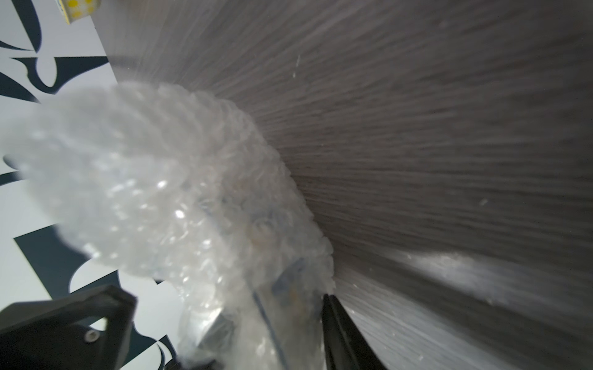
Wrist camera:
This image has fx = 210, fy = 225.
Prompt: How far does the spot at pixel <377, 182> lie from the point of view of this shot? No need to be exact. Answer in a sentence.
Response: The range from the camera to the spot at pixel <377, 182> is 8 cm.

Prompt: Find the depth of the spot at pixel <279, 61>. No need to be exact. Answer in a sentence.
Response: The z-distance from the camera to the spot at pixel <279, 61> is 9 cm.

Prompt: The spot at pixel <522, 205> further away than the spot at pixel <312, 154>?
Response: Nope.

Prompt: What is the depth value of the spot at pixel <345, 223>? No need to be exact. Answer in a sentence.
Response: As far as I can tell, the spot at pixel <345, 223> is 10 cm from the camera.

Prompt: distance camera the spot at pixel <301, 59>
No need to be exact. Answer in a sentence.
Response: The spot at pixel <301, 59> is at a depth of 8 cm.

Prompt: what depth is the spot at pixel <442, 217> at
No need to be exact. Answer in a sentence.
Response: The camera is separated from the spot at pixel <442, 217> by 7 cm.

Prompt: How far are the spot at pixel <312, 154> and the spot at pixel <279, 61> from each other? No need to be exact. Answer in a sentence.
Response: From the spot at pixel <312, 154> to the spot at pixel <279, 61> it is 4 cm.

